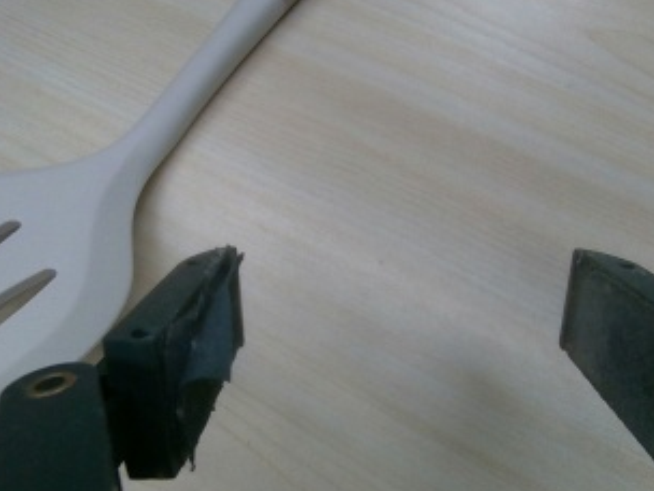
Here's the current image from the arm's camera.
How far away from the viewer does the point at x=50, y=121 sit, in centimeters? Roughly is fine. Answer in a sentence.
Its depth is about 17 centimetres.
From where the camera stands, is the point at x=528, y=416 or the point at x=136, y=403 closer? Tell me briefly.
the point at x=136, y=403
In this picture, how far from the camera is the point at x=188, y=104, in centimeters? Roughly is fine. Answer in a sentence.
That's 17 centimetres.
Depth to the point at x=437, y=147, please. Answer in centimeters. Roughly is fine. Tell me briefly.
About 16 centimetres.
